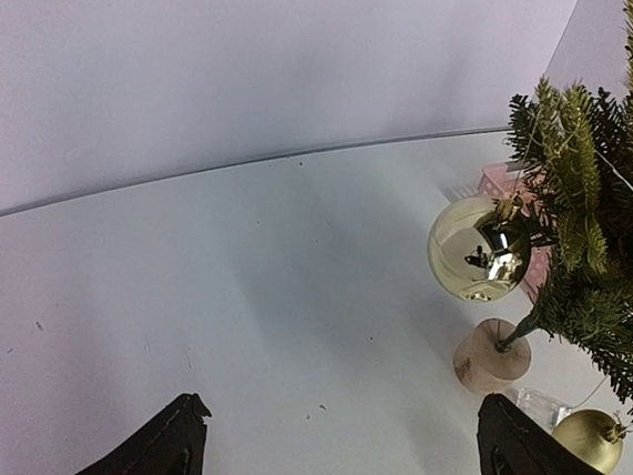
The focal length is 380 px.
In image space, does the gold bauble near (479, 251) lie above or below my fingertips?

The gold bauble near (479, 251) appears above the fingertips in the picture.

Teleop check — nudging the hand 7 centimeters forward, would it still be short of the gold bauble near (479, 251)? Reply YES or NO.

YES.

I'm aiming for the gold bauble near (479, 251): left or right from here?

From what I can see, right.

